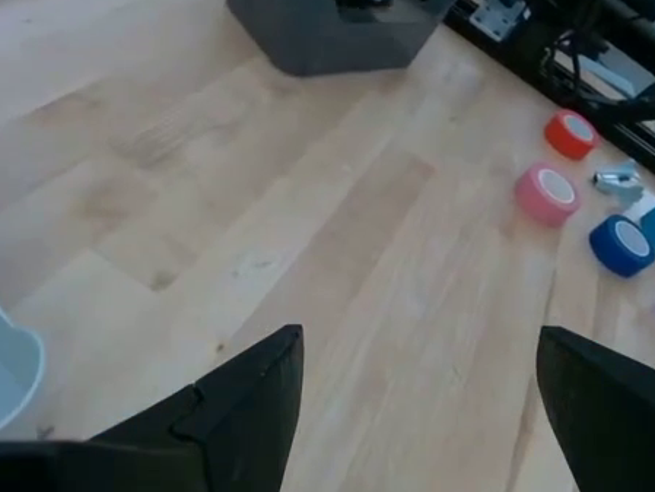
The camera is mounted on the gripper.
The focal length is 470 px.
### the depth at the point at <85, 57>? Round it. Tell me briefly.
The depth is 36 cm.

### Which one is closer to the lens, the point at <390, 336> or the point at <352, 100>, in this image? Tell me briefly.
The point at <390, 336>, it seems.

### How far off is the point at <630, 142> from the point at <343, 380>? Round it. Tell me briefly.
My estimate is 54 cm.

### Range to the point at <343, 380>? Round it. Tell me briefly.
Approximately 28 cm.

### Which of these two is further from the camera: the point at <630, 142>, the point at <641, 317>? Tell me briefly.
The point at <630, 142> sits farther back.

